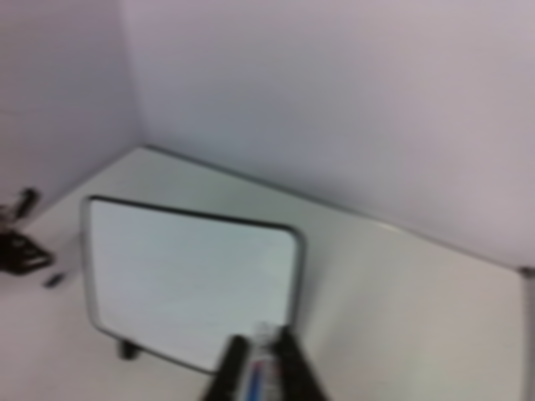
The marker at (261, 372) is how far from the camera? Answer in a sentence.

I'd estimate 7.1 cm.

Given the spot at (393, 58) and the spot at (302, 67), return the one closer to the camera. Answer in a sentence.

The spot at (393, 58) is nearer the lens.

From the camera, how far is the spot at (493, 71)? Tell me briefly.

Looks like 30.6 cm.

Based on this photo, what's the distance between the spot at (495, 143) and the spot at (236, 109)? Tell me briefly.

Straight line: 54.7 cm.

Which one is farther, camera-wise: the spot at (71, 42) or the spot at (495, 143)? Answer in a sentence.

It's the spot at (71, 42).

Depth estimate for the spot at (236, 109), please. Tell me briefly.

64.9 cm.

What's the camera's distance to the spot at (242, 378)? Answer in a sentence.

I'd say 6.9 cm.

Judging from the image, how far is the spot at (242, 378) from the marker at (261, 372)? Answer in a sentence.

My estimate is 0.6 cm.

